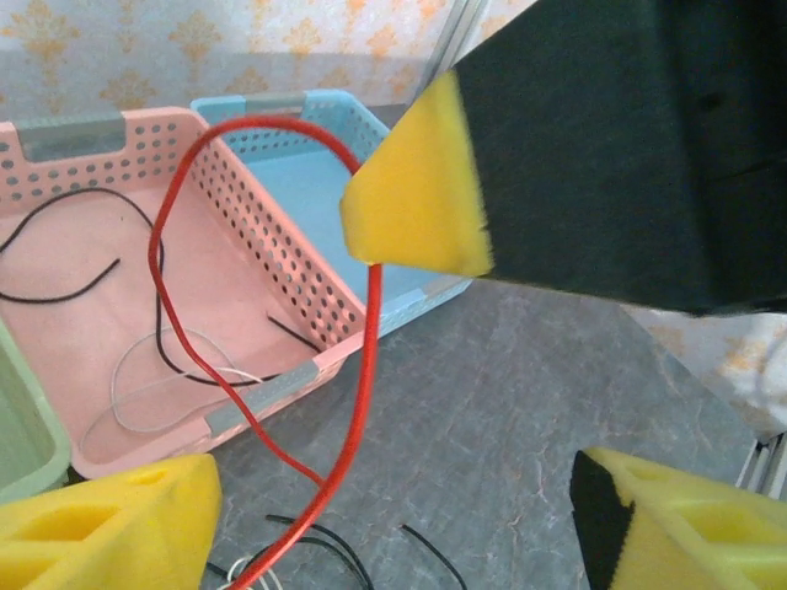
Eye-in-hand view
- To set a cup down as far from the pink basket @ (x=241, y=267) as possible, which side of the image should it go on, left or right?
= right
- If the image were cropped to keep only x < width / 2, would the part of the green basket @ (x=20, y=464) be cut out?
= no
